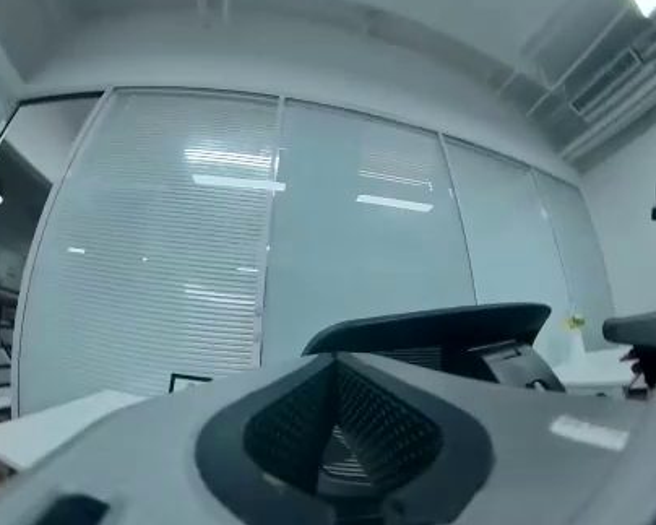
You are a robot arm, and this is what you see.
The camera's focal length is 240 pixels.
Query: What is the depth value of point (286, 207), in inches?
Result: around 41.9 in
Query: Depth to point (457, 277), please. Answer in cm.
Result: around 120.6 cm
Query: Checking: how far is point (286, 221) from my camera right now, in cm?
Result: around 104.8 cm
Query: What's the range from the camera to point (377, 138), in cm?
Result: around 132.5 cm
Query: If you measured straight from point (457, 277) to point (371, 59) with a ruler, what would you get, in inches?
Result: around 69.5 in
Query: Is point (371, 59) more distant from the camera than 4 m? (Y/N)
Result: N
